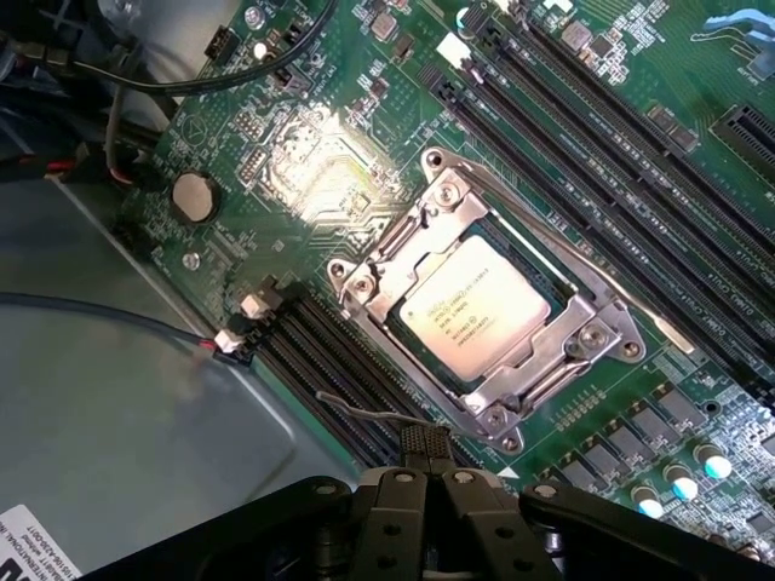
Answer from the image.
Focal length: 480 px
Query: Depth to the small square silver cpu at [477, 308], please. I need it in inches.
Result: 6.5in, roughly.
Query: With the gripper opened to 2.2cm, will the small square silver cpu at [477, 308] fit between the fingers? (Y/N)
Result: N.
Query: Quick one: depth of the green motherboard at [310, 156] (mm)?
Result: Around 183mm.
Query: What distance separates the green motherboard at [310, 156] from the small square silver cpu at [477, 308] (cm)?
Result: approx 8.5cm
